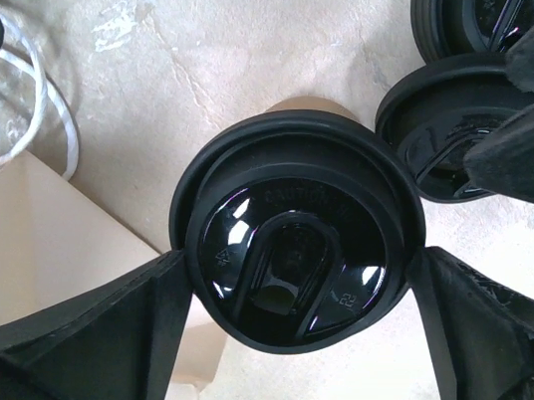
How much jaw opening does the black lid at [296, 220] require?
7.5cm or so.
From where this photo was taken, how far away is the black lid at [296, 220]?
Maybe 12.7cm.
